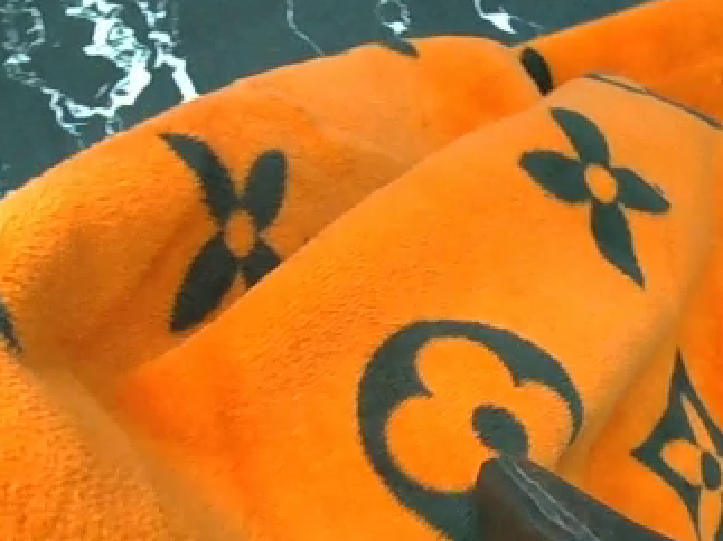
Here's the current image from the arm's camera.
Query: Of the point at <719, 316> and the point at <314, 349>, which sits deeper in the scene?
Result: the point at <719, 316>
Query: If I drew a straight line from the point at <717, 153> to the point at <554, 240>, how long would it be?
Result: 11.1 centimetres
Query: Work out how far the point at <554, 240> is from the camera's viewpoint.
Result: 21.0 centimetres
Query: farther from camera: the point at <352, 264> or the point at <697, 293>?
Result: the point at <697, 293>
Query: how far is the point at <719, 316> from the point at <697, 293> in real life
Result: 1.1 centimetres
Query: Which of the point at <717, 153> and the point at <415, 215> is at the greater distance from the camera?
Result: the point at <717, 153>
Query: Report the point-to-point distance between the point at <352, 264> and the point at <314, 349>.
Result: 2.2 centimetres
